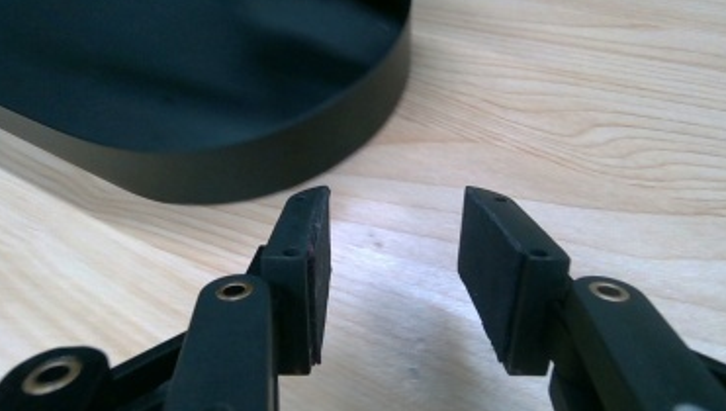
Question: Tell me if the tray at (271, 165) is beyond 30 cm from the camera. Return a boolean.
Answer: False

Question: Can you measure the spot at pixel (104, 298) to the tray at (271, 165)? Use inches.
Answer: 2.7 in or so.

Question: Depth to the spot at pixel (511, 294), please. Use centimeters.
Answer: About 7.5 cm.

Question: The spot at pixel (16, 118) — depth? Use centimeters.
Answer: The camera is 15.0 cm from the spot at pixel (16, 118).

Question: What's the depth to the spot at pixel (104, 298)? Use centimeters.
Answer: Depth: 13.6 cm.

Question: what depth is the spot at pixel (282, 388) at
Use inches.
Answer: The depth is 4.6 in.

